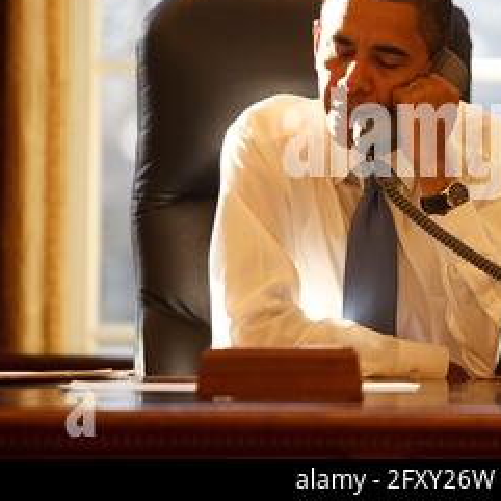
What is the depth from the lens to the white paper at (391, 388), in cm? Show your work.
Edge pixels: (361, 387), (421, 387)
Physical size parallel to the image plane ≈ 6.6 cm
Size in the image = 421 - 361 = 60 px
Focal length ≈ 3140 px
Depth = focal length * physical size / size in the image = 3140 * 6.6 / 60 = 345.4 cm
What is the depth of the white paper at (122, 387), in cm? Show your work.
Edge pixels: (67, 384), (197, 387)
Physical size parallel to the image plane ≈ 14.1 cm
Size in the image = sqrt((197 - 67)^2 + (387 - 384)^2) = 130 px
Depth = focal length * physical size / size in the image = 3140 * 14.1 / 130 = 340.6 cm
